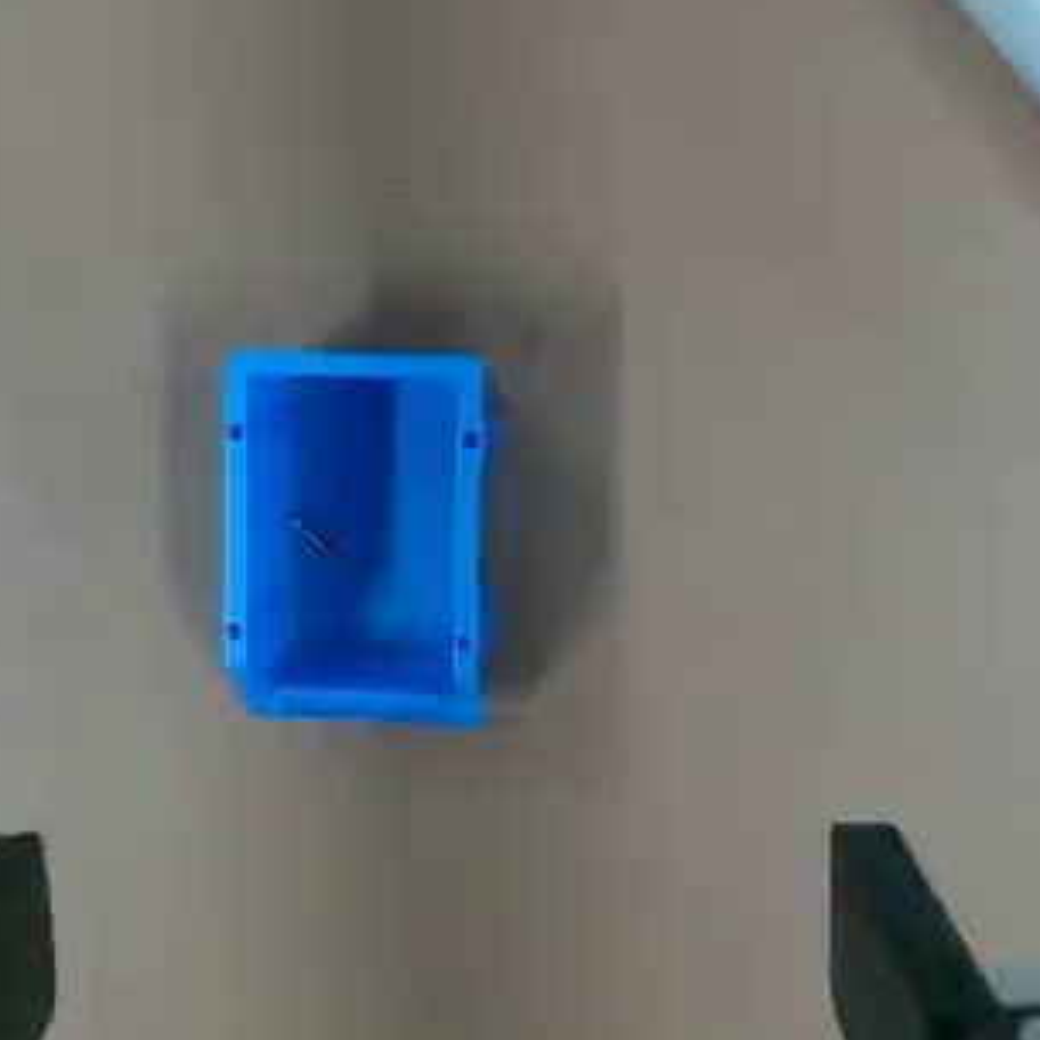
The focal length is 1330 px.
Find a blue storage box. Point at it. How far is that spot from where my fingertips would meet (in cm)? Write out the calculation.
Where the fingertips would meet: pixel (451, 836), depth ≈ 15.6 cm
Blue storage box: pixel (357, 453), depth ≈ 64.5 cm
Ahead = object depth − fingertip depth = 64.5 − 15.6 = 48.9 cm
Right of the fingertips ≈ -7.3 cm
Down from the fingertips ≈ -1.5 cm
Total distance = √(ahead² + right² + down²) = √(48.9² + (-7.3)² + (-1.5)²) = 49.5 cm
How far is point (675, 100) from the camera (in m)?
0.617
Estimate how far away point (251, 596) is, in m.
0.584
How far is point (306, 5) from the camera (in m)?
0.629
